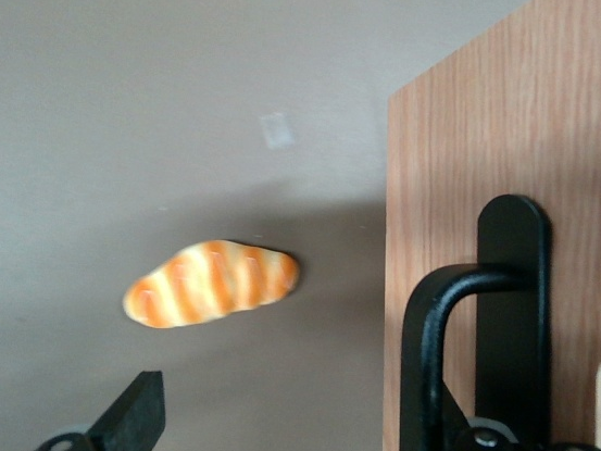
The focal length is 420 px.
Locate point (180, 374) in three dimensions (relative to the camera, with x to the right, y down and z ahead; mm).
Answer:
(-100, 125, 357)

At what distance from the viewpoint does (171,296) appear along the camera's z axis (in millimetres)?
323

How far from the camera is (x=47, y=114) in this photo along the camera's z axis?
334 millimetres

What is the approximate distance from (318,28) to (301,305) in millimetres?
250

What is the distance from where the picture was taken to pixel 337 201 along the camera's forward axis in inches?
15.07

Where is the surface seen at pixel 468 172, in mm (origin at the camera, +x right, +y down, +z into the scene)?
(71, -23, 175)

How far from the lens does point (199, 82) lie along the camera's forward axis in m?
0.357

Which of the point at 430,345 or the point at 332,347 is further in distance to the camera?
the point at 332,347

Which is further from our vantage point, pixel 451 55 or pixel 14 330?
pixel 14 330

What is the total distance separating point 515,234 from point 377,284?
0.255 m

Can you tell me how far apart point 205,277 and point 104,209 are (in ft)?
0.332

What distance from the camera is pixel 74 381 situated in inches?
13.42

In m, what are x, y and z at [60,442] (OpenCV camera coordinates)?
(-0.059, 0.053, 0.105)

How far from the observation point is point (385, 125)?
1.285ft

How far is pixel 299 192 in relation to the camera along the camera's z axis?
0.376 metres

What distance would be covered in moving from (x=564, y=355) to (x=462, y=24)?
0.377 metres

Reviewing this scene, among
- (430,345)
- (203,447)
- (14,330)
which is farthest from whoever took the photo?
(203,447)

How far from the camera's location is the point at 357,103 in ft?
1.265

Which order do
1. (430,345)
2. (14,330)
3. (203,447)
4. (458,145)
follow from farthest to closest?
(203,447)
(14,330)
(458,145)
(430,345)

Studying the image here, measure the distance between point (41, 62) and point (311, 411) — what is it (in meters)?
0.366

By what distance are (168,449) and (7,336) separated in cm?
15.6

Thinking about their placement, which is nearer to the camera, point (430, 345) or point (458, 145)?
point (430, 345)

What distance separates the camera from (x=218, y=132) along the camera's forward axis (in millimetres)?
361
